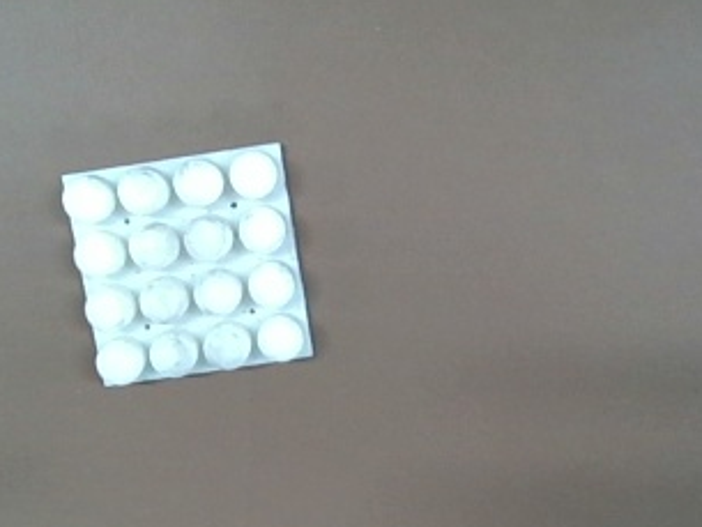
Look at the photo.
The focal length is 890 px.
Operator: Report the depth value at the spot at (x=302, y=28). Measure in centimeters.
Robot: 51.8
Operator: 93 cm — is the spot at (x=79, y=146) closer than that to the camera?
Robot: yep
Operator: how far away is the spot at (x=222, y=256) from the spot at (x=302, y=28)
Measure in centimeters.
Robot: 13.7
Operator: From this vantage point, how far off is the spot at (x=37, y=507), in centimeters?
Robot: 54.5
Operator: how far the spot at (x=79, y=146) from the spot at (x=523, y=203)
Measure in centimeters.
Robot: 26.1
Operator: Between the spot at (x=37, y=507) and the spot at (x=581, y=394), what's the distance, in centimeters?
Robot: 34.4
